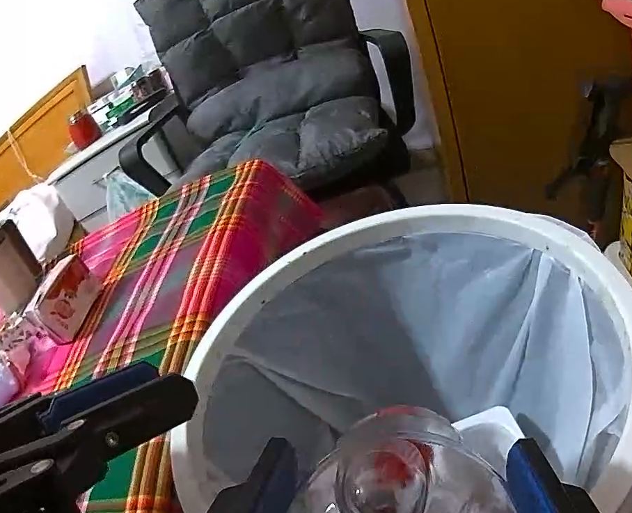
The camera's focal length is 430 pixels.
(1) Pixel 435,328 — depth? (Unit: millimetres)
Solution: 286 mm
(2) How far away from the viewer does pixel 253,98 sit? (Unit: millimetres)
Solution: 838 mm
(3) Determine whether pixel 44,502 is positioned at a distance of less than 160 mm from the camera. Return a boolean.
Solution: true
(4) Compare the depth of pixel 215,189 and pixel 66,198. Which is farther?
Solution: pixel 66,198
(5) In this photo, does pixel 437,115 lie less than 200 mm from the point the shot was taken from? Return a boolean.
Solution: false
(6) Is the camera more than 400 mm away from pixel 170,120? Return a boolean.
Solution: true
